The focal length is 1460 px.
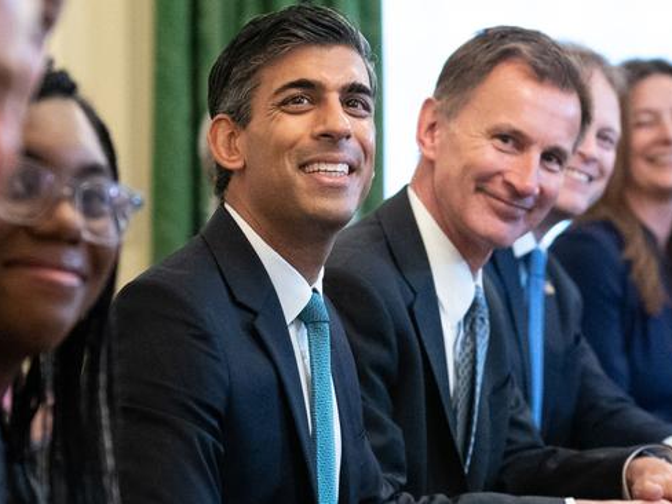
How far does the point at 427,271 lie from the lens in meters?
2.62

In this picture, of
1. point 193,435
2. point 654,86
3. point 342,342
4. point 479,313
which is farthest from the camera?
point 654,86

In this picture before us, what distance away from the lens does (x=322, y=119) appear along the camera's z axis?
2203mm

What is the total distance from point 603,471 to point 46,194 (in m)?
1.56

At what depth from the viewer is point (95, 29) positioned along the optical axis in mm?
4298

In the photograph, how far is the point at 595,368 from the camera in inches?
134

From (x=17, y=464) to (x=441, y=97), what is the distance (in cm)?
165

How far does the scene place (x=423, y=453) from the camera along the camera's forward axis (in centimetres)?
251

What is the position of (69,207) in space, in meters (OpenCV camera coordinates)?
(-0.25, -0.04, 1.39)

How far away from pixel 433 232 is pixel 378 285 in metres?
0.27

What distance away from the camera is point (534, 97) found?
2814 millimetres

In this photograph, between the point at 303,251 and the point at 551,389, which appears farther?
the point at 551,389

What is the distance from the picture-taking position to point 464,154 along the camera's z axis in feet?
9.23

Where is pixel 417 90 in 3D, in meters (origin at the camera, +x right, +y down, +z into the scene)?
(0.26, -0.52, 4.70)

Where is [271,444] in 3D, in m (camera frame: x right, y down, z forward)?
(-0.09, 0.26, 2.00)

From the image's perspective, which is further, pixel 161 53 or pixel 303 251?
pixel 161 53

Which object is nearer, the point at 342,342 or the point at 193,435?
the point at 193,435

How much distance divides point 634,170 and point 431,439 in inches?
62.6

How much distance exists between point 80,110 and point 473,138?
57.7 inches

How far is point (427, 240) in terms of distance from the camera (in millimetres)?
2702

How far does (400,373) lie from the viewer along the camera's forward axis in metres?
2.50

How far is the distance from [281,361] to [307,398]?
101 mm

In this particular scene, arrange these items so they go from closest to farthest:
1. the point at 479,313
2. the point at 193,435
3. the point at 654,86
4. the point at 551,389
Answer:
the point at 193,435 < the point at 479,313 < the point at 551,389 < the point at 654,86
